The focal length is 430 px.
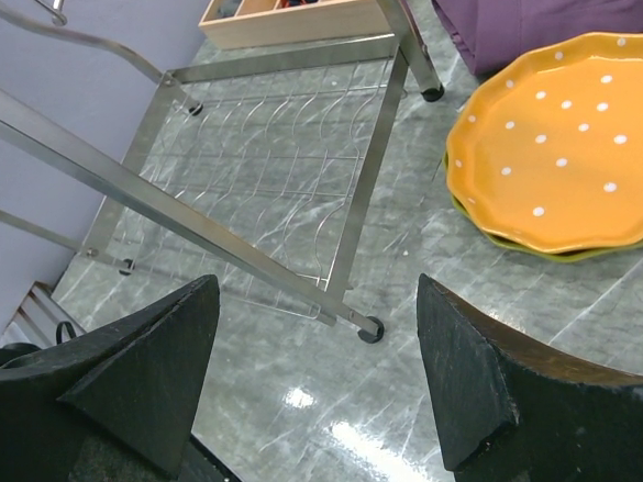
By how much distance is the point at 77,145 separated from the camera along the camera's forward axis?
15.6 cm

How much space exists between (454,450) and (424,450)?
26.2cm

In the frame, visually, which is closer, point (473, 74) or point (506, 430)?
point (506, 430)

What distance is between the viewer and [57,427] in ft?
0.21

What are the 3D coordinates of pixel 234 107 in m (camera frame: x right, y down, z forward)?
(-0.125, -0.193, 0.621)

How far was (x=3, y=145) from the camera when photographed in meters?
0.61

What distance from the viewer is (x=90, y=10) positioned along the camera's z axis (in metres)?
0.65

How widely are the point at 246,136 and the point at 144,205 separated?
0.42 metres

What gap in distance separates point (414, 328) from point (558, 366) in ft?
1.01

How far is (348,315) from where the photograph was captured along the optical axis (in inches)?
13.18

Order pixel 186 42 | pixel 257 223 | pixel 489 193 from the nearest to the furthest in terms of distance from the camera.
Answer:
pixel 489 193 → pixel 257 223 → pixel 186 42

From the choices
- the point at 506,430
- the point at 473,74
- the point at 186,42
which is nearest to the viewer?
the point at 506,430

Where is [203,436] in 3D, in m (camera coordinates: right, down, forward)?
(-0.119, 0.197, 0.439)

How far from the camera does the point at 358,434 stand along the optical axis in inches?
14.29

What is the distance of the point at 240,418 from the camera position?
0.42 m

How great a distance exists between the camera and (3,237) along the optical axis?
0.66 m

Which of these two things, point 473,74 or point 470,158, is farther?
point 473,74

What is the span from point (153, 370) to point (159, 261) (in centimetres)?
50.8

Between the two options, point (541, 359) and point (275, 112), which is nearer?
point (541, 359)

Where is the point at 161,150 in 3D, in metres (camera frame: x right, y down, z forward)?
(-0.250, -0.141, 0.674)

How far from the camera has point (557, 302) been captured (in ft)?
1.07

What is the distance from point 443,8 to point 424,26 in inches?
1.42

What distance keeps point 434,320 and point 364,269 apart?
0.978 feet
